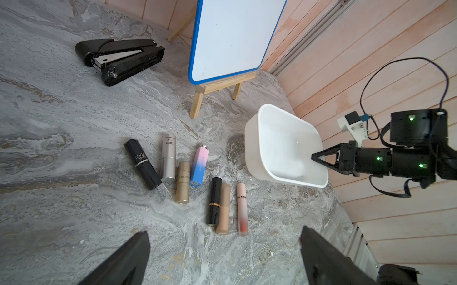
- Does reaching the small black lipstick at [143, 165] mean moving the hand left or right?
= left
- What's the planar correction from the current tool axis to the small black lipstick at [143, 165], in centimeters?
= 11.6 to the left; 4.0 down
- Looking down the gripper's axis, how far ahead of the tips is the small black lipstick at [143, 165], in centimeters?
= 13.2
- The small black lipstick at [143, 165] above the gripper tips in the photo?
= yes
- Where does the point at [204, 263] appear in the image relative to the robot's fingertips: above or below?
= below
